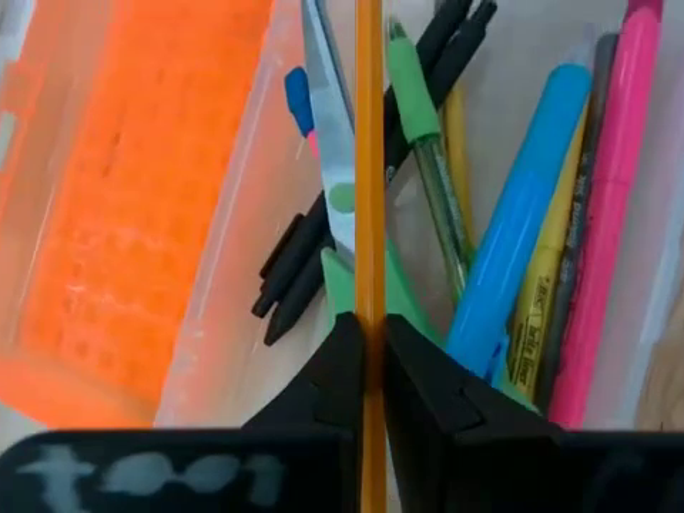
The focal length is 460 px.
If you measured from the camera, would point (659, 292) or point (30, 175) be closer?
Point (659, 292).
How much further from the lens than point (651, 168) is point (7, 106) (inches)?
2.5 inches.
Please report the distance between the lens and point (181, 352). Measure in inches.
6.2 inches.
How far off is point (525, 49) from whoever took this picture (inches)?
6.5 inches.
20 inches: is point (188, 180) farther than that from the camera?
No.
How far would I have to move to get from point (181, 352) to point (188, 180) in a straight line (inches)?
3.4 inches.
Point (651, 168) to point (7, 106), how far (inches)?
10.7 inches.
